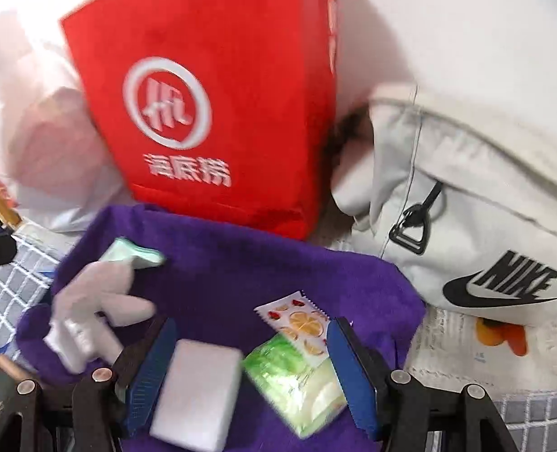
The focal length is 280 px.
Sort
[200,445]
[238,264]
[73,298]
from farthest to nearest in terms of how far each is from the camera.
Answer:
[238,264] → [73,298] → [200,445]

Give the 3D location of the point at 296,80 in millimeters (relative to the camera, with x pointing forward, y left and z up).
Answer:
(162, -13, 94)

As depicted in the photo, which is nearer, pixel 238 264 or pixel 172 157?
pixel 172 157

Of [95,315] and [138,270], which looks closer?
[95,315]

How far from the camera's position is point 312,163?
0.222 m

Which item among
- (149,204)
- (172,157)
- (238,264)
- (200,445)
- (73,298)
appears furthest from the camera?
(149,204)

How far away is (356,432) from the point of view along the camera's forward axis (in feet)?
0.486

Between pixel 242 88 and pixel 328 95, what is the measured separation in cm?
8.5

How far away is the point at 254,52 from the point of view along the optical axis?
153 millimetres

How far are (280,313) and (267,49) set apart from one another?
19.0cm

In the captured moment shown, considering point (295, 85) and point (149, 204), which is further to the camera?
point (149, 204)

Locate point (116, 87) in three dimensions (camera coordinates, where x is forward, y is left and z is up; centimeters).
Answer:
(19.6, 14.0, 12.8)

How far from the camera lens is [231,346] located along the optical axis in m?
0.216

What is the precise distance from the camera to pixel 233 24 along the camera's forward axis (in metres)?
0.141

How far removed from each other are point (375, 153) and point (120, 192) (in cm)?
30.8

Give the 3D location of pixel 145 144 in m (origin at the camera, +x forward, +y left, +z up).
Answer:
(0.239, 0.125, 0.081)

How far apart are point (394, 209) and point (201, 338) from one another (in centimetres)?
19.6

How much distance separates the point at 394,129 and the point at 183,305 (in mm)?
235

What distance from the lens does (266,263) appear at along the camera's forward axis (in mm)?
259

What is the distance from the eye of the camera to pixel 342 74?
0.254 metres

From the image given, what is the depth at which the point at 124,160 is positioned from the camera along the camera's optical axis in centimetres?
27.2

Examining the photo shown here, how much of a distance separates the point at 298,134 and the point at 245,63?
6.2 centimetres

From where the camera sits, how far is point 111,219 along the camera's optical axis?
29.1 cm
